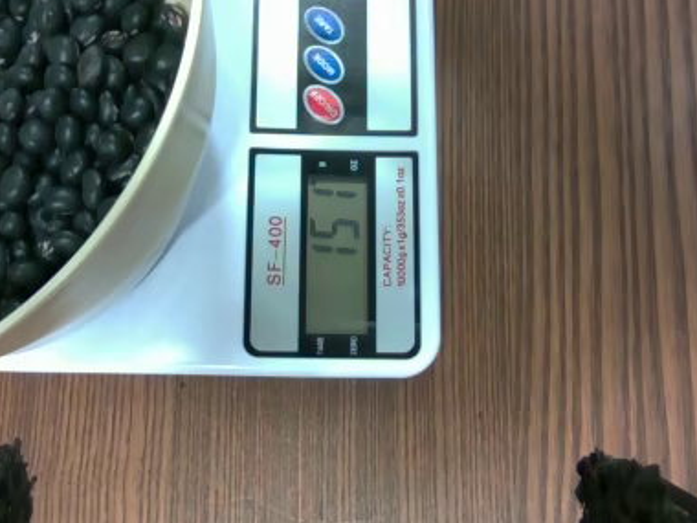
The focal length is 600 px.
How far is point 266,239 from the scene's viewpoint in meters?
0.191

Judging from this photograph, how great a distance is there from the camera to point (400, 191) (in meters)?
0.197

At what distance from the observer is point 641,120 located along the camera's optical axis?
0.216 meters

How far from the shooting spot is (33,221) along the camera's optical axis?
16.0 cm

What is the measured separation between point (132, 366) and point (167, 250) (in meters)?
0.038

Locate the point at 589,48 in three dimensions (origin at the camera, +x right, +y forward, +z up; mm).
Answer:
(87, 221, 77)

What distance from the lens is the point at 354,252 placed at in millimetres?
193

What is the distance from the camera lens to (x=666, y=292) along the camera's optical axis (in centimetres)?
20.6

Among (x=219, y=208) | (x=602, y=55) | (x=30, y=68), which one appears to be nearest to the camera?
(x=30, y=68)

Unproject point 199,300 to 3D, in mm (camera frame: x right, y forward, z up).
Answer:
(-48, 188, -12)

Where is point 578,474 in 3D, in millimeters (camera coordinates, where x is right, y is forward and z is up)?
(75, 197, -70)

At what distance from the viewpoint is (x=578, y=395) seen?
0.201 m

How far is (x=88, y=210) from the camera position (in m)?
0.160

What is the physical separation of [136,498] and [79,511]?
21 mm

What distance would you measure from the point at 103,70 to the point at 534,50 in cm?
15.0

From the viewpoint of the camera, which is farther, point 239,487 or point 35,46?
point 239,487

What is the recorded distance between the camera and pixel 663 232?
20.9 cm

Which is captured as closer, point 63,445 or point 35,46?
point 35,46

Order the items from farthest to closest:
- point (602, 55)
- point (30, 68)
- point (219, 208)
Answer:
point (602, 55) > point (219, 208) > point (30, 68)

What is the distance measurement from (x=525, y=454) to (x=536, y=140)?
0.109 m

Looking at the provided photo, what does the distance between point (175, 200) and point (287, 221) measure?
0.184ft

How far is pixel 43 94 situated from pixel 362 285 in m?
0.108

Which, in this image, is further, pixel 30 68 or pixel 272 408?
pixel 272 408
